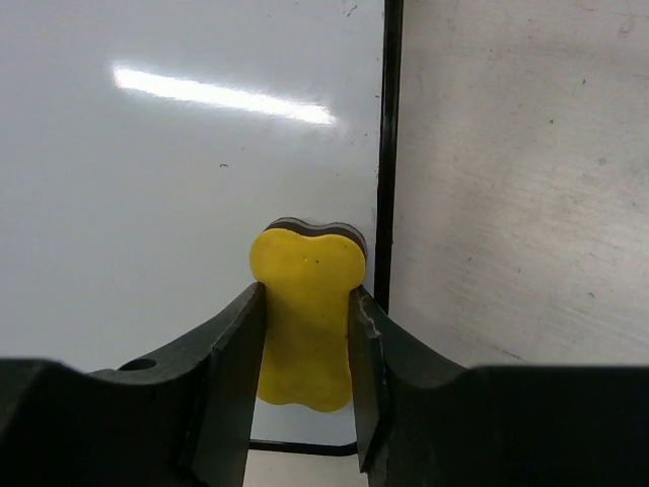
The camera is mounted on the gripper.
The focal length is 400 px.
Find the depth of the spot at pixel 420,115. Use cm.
17.9
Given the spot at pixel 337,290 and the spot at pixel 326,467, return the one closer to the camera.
spot at pixel 337,290
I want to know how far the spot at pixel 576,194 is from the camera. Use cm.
14.9
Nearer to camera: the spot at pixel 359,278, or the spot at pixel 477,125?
spot at pixel 359,278
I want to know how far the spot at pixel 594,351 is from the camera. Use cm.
14.4
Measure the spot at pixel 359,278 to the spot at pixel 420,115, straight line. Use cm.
8.7
